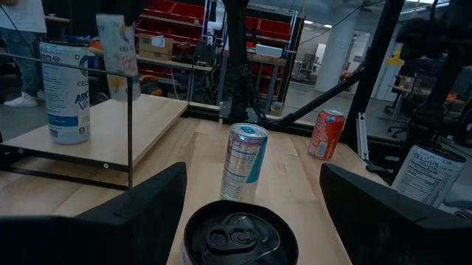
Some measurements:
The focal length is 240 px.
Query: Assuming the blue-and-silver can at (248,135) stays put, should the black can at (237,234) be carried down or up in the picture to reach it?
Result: up
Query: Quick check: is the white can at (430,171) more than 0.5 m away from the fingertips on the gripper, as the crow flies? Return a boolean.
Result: false
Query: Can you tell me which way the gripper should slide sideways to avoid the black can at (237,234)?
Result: right
